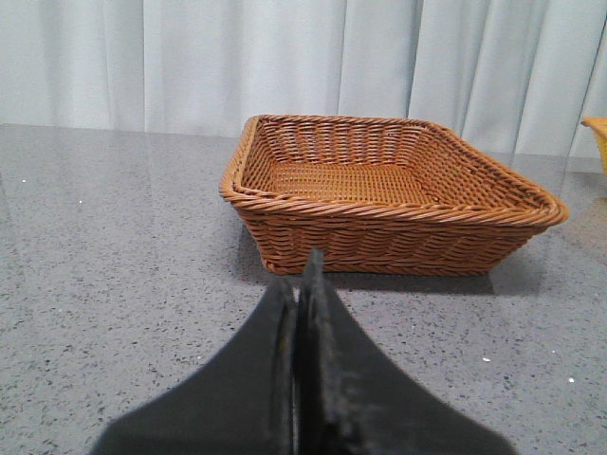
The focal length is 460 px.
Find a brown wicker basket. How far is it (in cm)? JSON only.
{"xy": [391, 194], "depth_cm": 49.6}
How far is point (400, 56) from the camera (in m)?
0.740
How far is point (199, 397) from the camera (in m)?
0.066
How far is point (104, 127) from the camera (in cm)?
76.4
